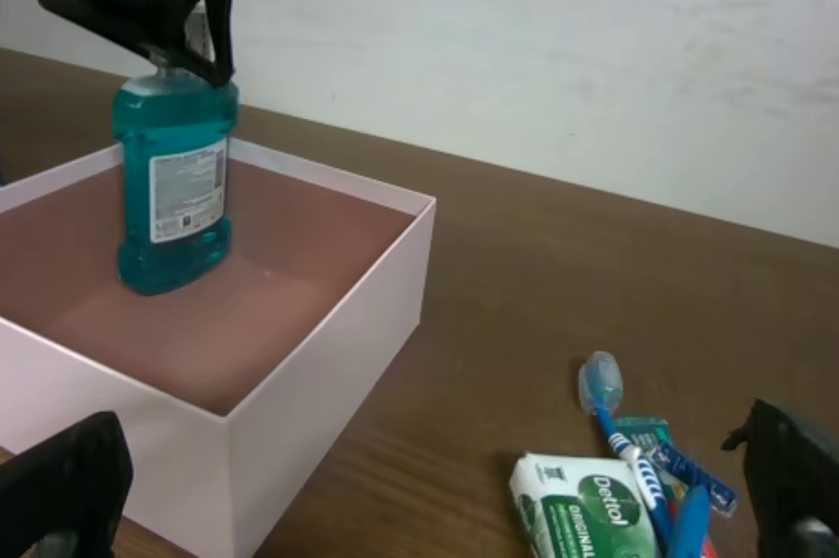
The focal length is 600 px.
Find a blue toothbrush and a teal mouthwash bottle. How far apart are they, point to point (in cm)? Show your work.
Blue toothbrush: at (599, 377), depth ≈ 33.2 cm
Teal mouthwash bottle: at (173, 112), depth ≈ 33.4 cm
Difference across the image ≈ 28.2 cm
Depth difference = 33.4 - 33.2 = 0.2 cm
Total distance = √(difference across the image² + depth difference²) = √(28.2² + 0.2²) = 28.2 cm
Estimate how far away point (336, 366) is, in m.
0.267
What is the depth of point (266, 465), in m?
0.227
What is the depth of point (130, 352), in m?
0.336
